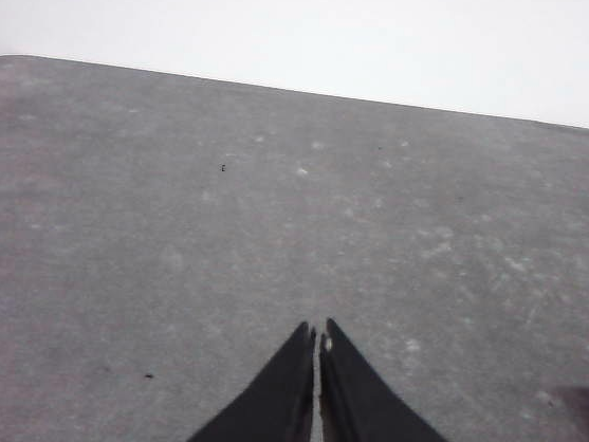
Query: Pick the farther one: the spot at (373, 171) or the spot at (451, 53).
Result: spot at (451, 53)
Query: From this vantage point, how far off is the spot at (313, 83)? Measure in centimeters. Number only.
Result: 68.2
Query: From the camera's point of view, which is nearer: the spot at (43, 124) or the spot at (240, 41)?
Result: spot at (43, 124)
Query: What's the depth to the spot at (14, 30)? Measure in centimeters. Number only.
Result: 65.8
